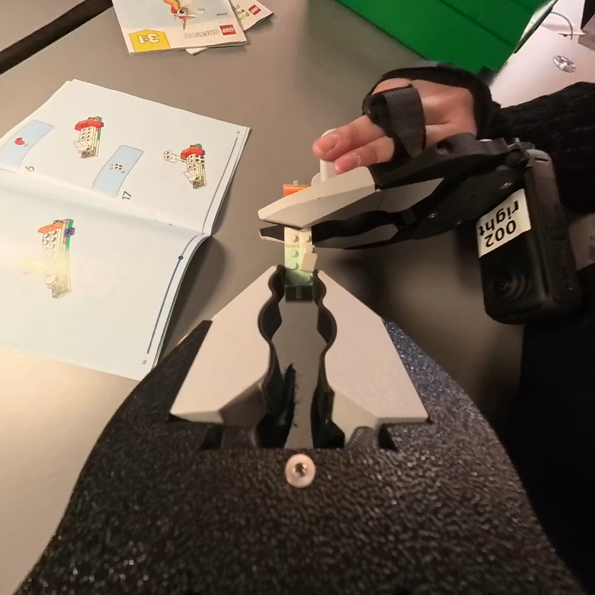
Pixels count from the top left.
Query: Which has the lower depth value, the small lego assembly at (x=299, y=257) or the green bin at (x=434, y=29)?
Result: The small lego assembly
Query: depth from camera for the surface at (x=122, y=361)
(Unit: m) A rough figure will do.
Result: About 0.17 metres
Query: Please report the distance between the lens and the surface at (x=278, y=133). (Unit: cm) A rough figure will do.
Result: About 25 centimetres
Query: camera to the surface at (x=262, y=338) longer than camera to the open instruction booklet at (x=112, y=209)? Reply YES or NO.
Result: NO
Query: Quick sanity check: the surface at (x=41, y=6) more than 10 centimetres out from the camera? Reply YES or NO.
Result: YES
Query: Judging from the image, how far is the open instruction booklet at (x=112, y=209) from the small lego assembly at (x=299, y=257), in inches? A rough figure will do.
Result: About 7 inches
